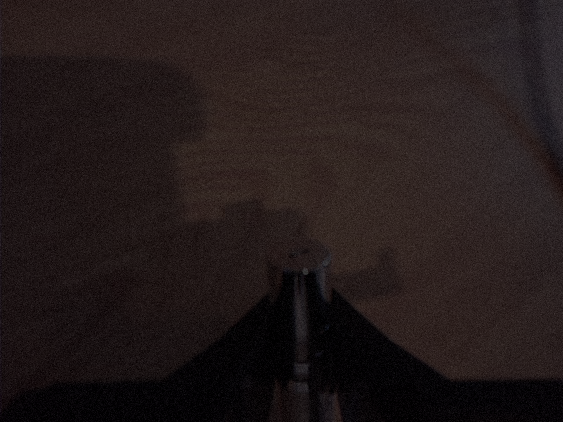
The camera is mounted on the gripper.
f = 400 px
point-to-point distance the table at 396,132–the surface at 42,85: 147 mm.
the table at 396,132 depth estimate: 189 mm.
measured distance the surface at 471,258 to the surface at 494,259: 13 mm.
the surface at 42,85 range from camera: 147 mm.
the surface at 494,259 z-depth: 197 mm.
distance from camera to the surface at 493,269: 196 mm.
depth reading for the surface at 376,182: 183 mm.
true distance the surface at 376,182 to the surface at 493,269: 75 mm.
